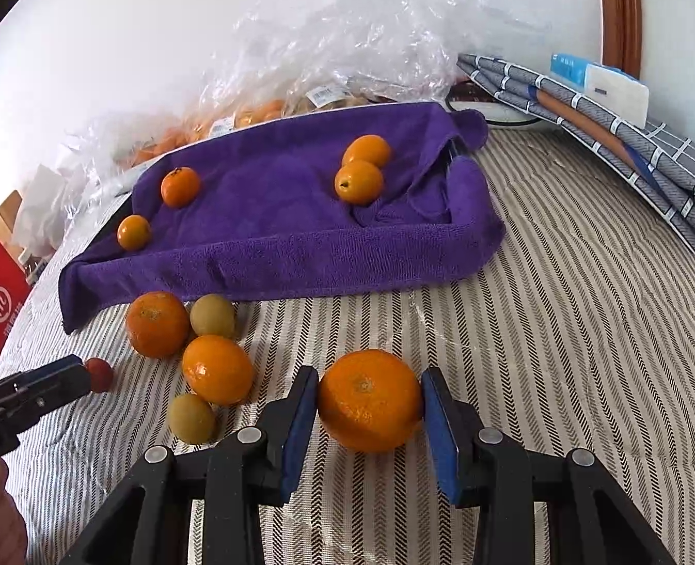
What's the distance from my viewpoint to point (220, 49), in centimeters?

37.4 centimeters

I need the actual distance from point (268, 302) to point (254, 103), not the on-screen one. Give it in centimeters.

34.8 centimeters

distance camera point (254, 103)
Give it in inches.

15.2 inches

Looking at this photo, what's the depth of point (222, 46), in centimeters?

37.1 centimeters

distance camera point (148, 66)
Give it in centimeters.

38.5 centimeters

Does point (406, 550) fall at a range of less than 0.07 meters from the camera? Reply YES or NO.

NO

